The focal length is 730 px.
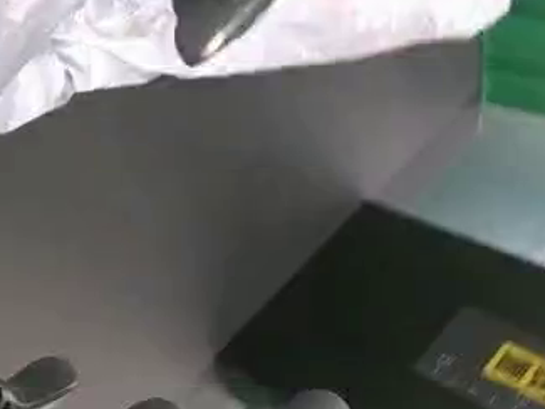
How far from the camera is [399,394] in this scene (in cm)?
36.3

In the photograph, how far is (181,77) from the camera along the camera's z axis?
29.8 cm

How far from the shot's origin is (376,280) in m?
0.41

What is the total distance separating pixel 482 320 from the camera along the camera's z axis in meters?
0.38

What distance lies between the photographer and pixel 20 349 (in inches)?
11.34
